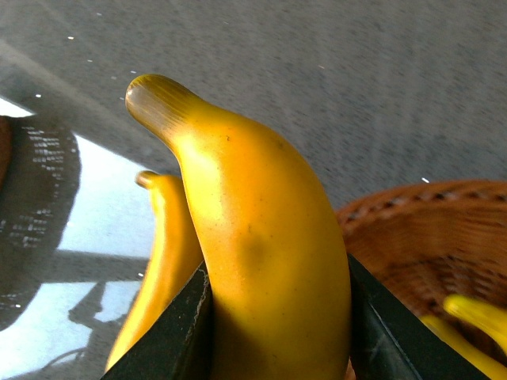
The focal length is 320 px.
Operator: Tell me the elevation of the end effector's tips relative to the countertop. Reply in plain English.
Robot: The drop is 0.147 m.
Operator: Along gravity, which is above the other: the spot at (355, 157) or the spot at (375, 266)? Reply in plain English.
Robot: It's the spot at (375, 266).
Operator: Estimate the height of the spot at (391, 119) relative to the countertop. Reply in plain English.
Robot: Its height is 0.000 m.
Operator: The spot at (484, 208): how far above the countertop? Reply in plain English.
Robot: Its height is 0.066 m.
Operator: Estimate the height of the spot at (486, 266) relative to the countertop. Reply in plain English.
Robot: It's 0.021 m up.
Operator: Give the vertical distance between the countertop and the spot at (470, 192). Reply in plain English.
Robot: It's 0.070 m up.
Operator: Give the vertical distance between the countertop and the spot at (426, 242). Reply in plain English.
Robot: It's 0.037 m up.
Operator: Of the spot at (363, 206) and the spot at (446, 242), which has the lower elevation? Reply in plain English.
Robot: The spot at (446, 242) is lower.
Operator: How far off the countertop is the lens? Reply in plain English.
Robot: It's 0.247 m up.
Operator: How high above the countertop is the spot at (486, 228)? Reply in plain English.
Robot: Its height is 0.052 m.
